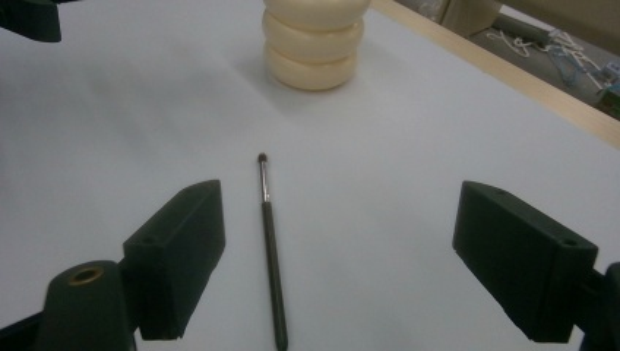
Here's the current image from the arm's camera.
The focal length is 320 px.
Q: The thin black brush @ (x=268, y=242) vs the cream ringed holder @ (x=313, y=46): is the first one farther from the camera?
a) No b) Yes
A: a) No
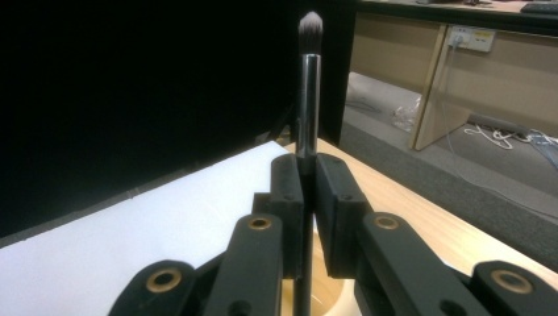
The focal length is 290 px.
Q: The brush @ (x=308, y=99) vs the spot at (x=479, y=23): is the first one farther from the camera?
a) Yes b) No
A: b) No
